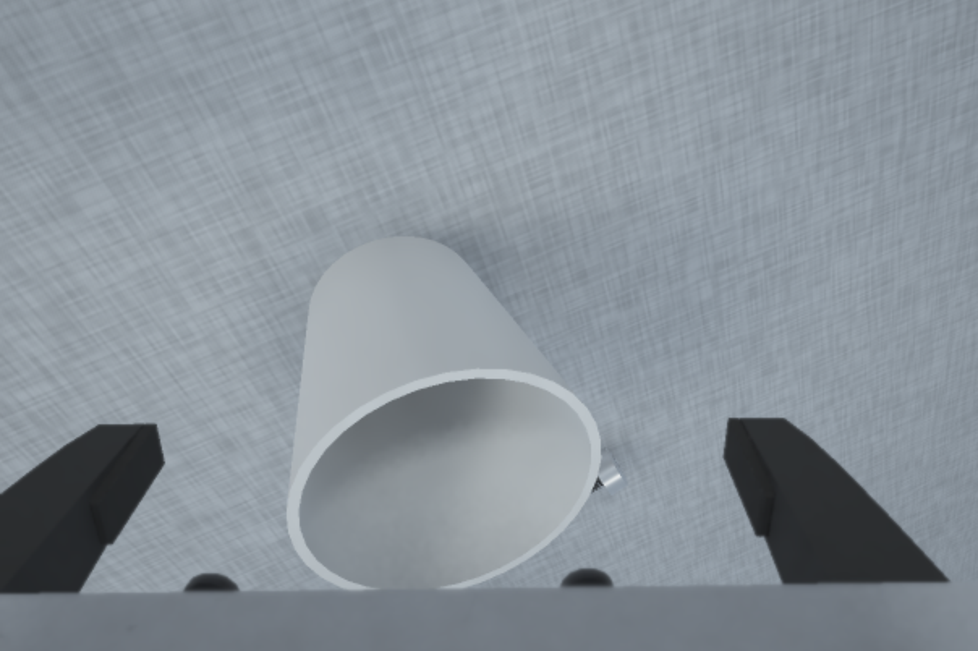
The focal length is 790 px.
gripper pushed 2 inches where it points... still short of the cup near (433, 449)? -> Yes
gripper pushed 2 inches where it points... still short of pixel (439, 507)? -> Yes
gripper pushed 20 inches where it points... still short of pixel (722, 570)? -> No
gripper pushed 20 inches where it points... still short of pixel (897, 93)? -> No
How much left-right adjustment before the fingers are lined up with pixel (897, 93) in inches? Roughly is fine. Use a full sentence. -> The lateral offset of pixel (897, 93) from the gripper fingertips is 6 inches to the right.
